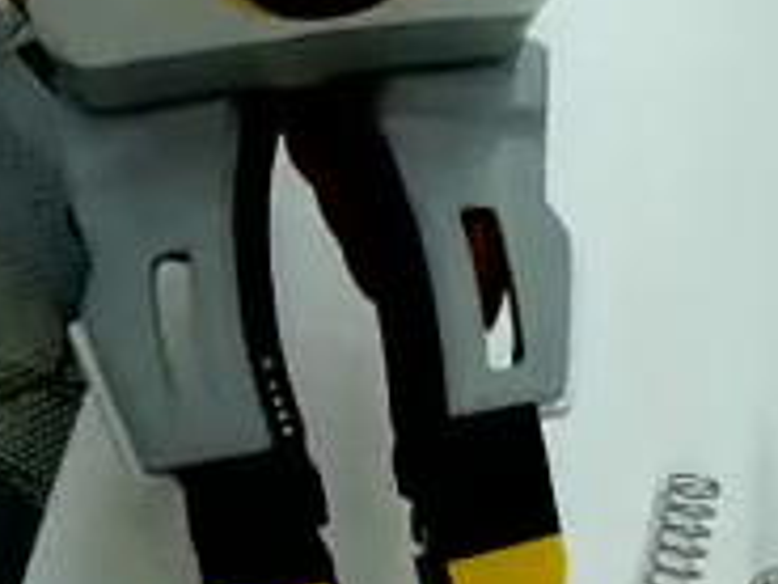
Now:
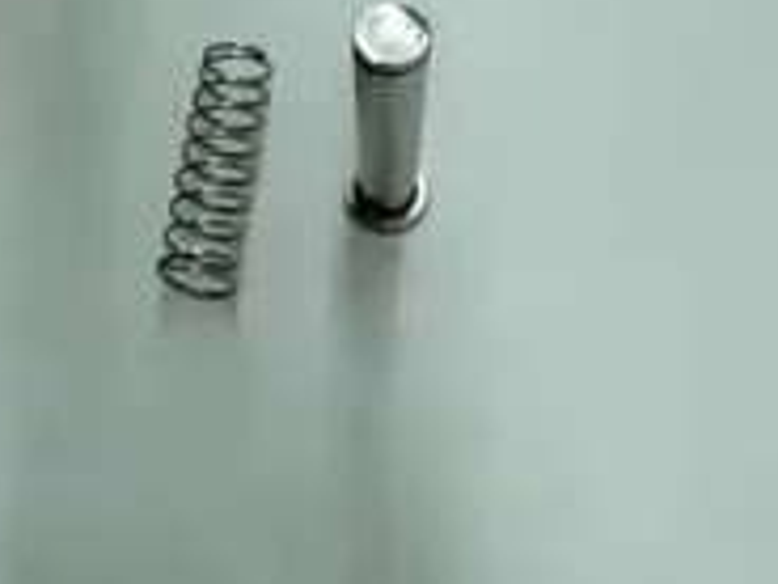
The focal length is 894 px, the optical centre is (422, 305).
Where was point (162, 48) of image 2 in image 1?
[625, 449]
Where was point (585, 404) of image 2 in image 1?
out of view
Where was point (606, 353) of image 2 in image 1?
out of view
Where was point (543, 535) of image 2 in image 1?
out of view
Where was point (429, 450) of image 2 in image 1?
out of view
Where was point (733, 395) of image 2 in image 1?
out of view
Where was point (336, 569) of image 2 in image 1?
out of view
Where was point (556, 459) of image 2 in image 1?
out of view
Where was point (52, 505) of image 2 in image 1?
out of view
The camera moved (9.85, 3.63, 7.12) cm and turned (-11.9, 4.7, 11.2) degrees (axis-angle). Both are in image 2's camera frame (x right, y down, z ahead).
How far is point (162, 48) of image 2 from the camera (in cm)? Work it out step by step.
In image 1: (625, 449)
Lens distortion: too large to triangulate
Depth ≈ 19.0 cm
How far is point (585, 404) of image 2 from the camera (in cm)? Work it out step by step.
In image 1: out of view, so can't triangulate
Depth ≈ 17.1 cm
